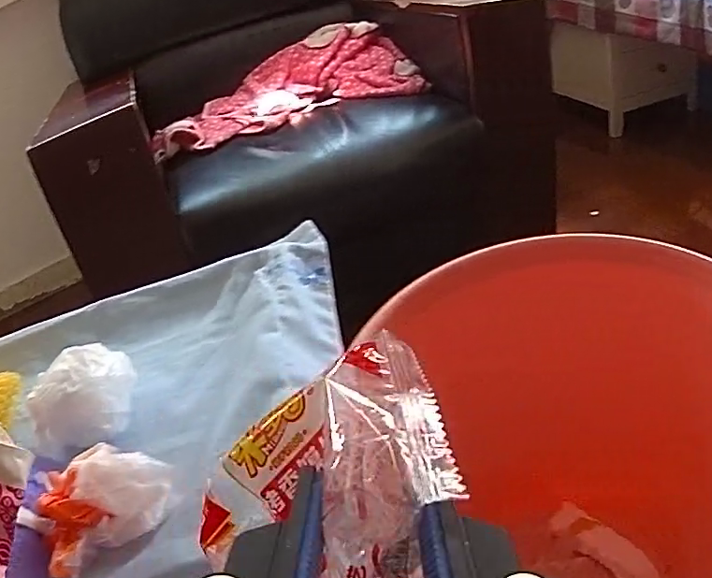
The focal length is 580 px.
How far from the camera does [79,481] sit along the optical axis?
230mm

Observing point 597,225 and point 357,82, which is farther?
point 597,225

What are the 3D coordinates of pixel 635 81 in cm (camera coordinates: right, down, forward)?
(87.2, -66.9, 158.7)

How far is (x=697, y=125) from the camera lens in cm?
163.4

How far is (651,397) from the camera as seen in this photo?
0.304 meters

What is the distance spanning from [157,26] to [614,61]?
127.2 centimetres

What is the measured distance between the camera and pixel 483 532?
3.69 inches

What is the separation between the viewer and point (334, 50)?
1.204 meters

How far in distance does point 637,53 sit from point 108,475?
5.995ft

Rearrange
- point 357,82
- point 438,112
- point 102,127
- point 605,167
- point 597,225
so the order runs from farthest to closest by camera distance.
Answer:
point 605,167
point 597,225
point 357,82
point 438,112
point 102,127

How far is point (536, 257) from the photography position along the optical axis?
0.309 m

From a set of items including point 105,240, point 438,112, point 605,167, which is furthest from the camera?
point 605,167

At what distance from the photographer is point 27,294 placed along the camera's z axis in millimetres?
1544

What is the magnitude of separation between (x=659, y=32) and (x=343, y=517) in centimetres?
159.0

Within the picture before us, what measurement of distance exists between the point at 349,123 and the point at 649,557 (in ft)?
2.905

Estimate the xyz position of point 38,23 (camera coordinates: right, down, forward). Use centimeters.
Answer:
(-81.4, -69.8, 121.3)

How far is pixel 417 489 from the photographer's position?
0.107 metres

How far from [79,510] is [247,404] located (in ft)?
0.345

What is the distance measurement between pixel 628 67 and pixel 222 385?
170.0 centimetres

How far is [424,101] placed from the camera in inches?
42.08

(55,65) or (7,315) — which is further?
(7,315)

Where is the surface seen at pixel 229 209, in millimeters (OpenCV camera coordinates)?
(-201, -129, 904)

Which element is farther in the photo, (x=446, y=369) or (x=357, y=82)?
(x=357, y=82)
